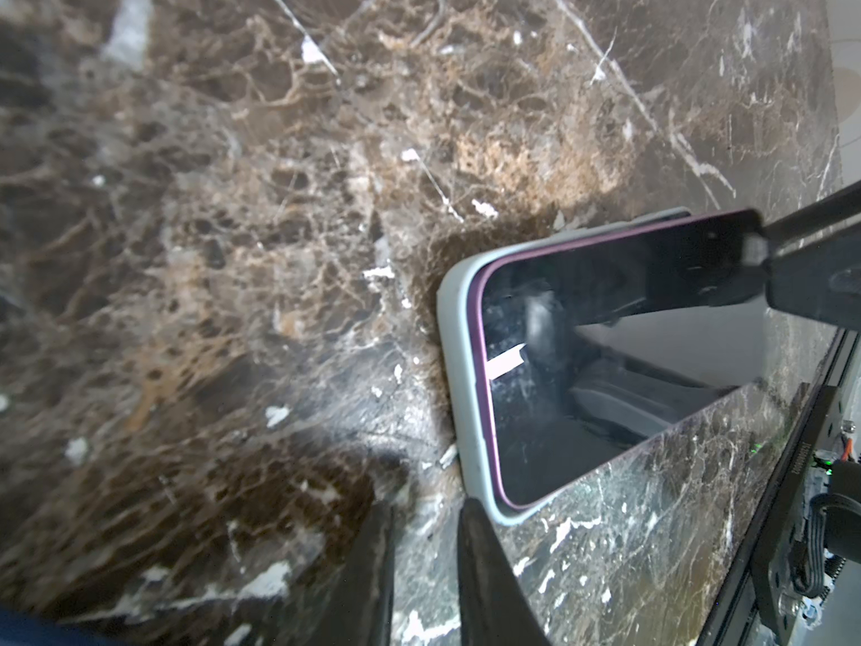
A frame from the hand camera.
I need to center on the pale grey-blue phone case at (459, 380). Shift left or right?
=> right
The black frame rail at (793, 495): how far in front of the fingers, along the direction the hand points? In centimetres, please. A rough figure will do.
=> approx. 11cm
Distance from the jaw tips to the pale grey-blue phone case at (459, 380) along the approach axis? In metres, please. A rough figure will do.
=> approx. 0.02m
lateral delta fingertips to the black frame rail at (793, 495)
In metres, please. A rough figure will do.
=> 0.25m to the right
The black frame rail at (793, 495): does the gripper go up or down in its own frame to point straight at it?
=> down
